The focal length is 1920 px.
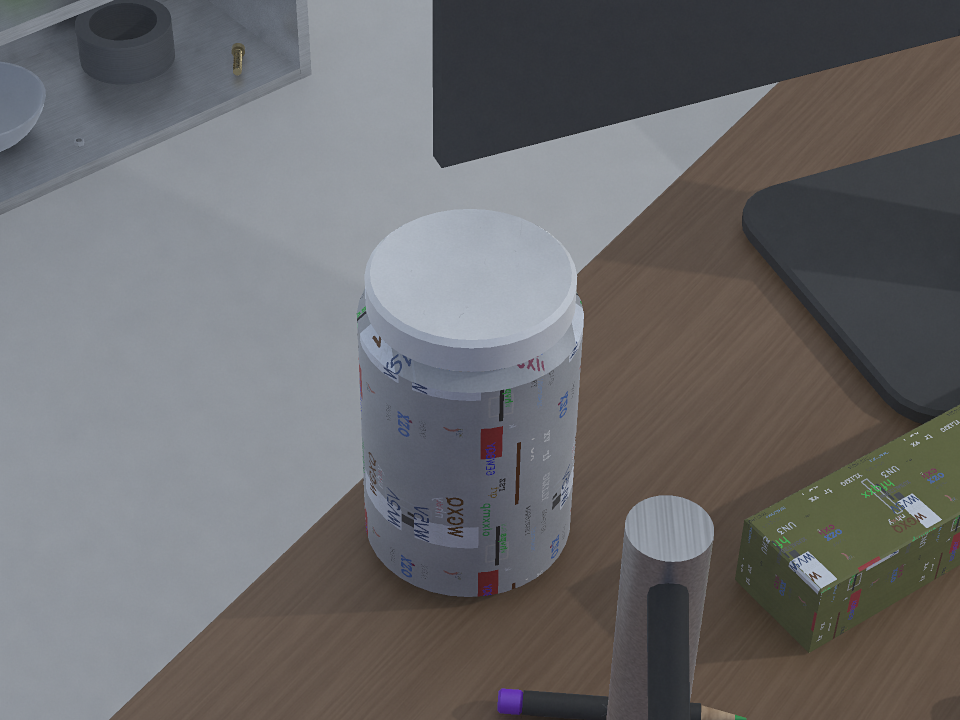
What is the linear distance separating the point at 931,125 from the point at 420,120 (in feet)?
3.929

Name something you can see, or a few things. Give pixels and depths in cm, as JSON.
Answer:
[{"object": "pen", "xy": [580, 706], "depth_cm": 70.1}]

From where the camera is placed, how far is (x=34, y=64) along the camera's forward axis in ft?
7.135

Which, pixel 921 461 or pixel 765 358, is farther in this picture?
pixel 765 358

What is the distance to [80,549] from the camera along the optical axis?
166.6 cm

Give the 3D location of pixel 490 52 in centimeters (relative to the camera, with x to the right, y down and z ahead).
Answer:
(0.4, -11.0, 68.8)

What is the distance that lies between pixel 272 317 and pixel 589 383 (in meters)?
1.082

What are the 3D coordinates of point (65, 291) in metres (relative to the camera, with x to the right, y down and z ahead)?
(-0.412, -0.068, 1.913)

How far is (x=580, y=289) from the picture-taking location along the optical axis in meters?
0.883

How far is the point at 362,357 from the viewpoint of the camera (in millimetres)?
692

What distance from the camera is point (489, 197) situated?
2032 mm

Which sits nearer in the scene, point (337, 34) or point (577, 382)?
point (577, 382)

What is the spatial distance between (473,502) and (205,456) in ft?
3.524

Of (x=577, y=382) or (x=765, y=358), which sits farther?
(x=765, y=358)

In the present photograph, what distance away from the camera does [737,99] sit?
2169 mm

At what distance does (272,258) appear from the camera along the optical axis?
6.413ft

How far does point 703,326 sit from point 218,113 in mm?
1348

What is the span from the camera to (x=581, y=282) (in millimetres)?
887
